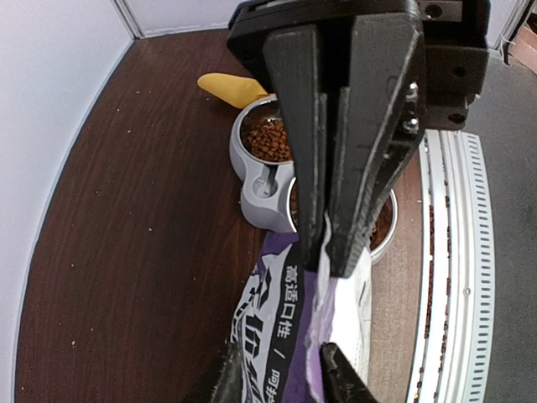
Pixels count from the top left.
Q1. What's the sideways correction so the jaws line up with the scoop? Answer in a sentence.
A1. Compared with the fingertips, the scoop sits off to the side by 0.066 m to the left.

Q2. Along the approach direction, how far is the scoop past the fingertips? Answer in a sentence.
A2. Measured along the approach axis, the fingertips are short of the scoop by 0.421 m.

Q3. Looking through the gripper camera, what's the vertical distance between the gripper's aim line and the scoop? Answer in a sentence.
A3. In the eye-in-hand camera, the up/down gap between the gripper's aim and the scoop is 0.085 m up.

